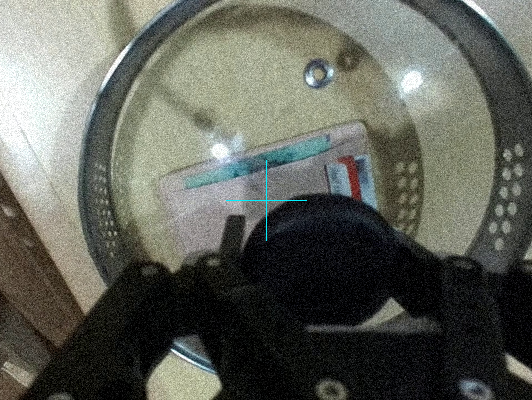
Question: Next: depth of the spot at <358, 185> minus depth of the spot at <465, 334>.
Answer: About 5.3 inches further away.

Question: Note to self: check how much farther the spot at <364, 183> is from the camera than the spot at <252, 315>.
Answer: About 5.2 inches.

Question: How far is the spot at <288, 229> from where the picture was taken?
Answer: I'd estimate 5.3 inches.

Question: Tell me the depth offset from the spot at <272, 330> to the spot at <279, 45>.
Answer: 4.7 inches, approximately.

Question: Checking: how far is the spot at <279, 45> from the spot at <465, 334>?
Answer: roughly 6.4 inches

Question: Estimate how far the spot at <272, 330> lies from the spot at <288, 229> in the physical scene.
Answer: About 2.0 inches, straight-line.

